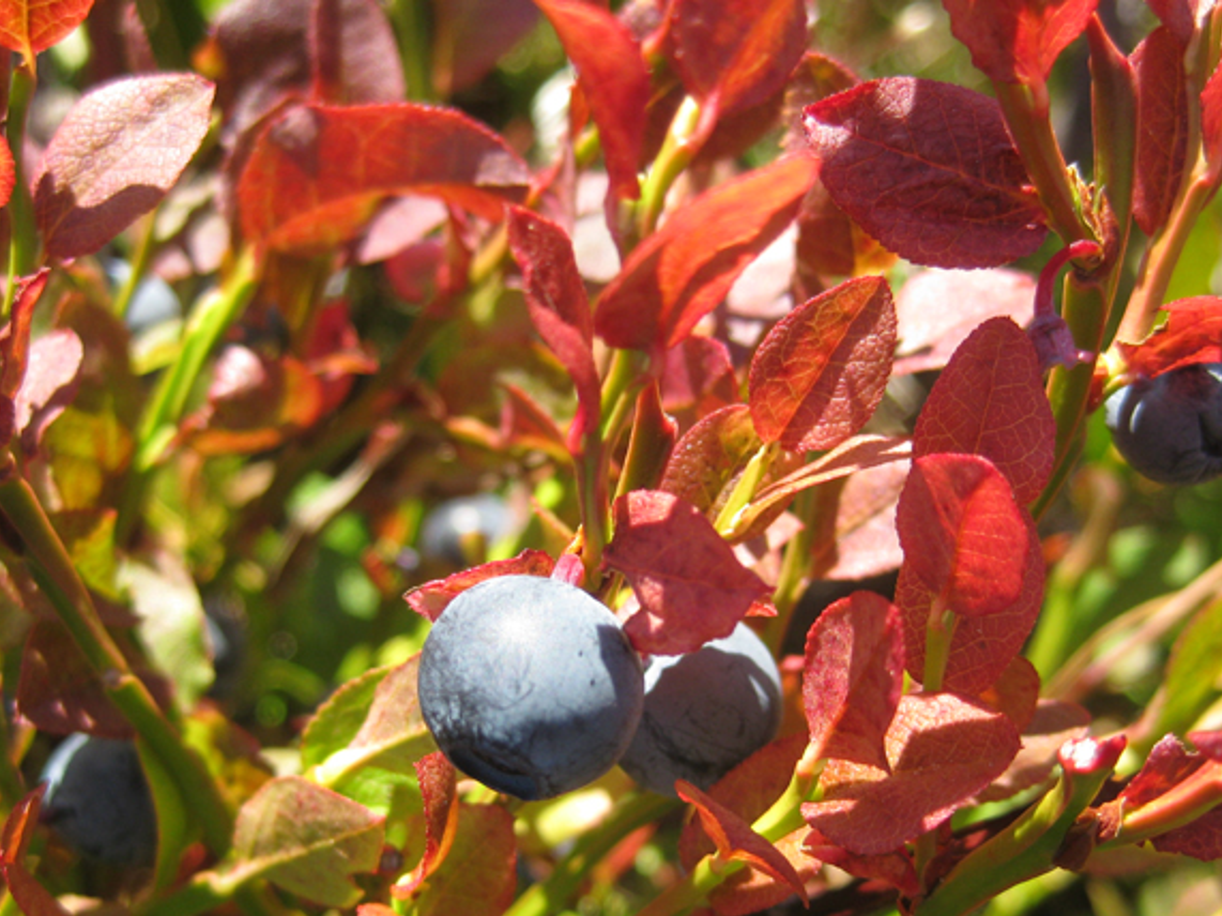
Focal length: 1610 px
What's the as-the-crow-flies distance from the red leaf located at (367,170) to the green leaf located at (302,842)? Use cm. Number only. -> 3.2
Based on this photo, what's the distance between the blueberry located at (529,685) and the green stem located at (112,658)? Use cm. Number only. -> 2.3
What's the distance to the green leaf located at (302,842) from the camera position? Use cm. Number only. -> 6.6
